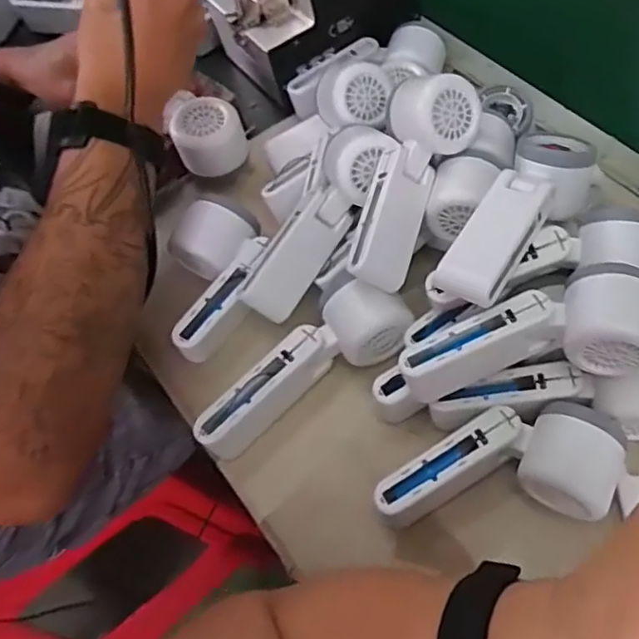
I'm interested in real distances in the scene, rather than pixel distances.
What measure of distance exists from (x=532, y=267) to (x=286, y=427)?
8.19 inches

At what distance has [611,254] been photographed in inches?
14.99

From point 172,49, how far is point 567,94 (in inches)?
53.99

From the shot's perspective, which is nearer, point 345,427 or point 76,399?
point 76,399

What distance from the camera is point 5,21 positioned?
0.689m

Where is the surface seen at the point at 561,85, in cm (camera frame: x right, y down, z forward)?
(65.8, -63.7, 146.9)

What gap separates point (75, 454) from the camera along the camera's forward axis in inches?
15.22

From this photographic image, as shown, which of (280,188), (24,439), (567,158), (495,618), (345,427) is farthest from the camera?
(280,188)

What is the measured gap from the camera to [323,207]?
458mm

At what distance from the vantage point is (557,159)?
0.400 meters

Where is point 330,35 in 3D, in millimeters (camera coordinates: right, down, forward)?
(14, -273, 549)

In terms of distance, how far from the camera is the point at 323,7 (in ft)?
1.722

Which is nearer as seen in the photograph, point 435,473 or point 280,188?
point 435,473

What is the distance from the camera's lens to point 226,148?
1.696ft

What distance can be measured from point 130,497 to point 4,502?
334 millimetres

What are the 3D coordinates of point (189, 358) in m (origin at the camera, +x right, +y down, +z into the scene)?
(-0.090, 0.024, 0.483)

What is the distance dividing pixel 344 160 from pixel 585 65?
1315 mm

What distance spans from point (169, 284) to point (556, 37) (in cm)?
135.3

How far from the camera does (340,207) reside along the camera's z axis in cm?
46.2

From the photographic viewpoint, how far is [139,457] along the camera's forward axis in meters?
0.674

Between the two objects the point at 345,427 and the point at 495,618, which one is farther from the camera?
the point at 345,427

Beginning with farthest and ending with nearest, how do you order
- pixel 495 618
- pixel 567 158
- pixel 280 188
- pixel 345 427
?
pixel 280 188, pixel 345 427, pixel 567 158, pixel 495 618

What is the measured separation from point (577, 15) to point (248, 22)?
3.873ft
